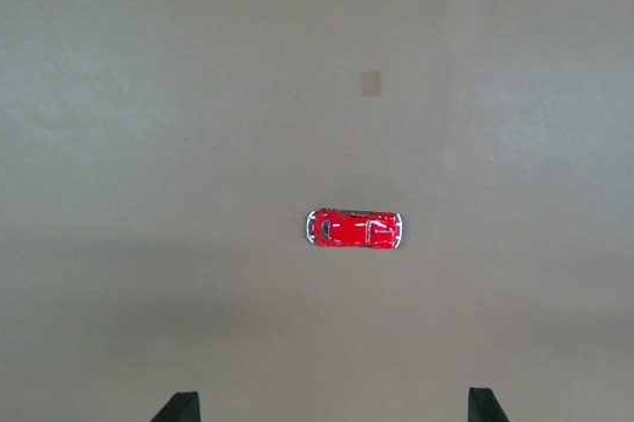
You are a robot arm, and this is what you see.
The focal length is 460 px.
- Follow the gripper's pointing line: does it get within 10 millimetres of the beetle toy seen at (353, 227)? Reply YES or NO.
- NO
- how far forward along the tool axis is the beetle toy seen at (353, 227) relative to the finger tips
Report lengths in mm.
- 389 millimetres.
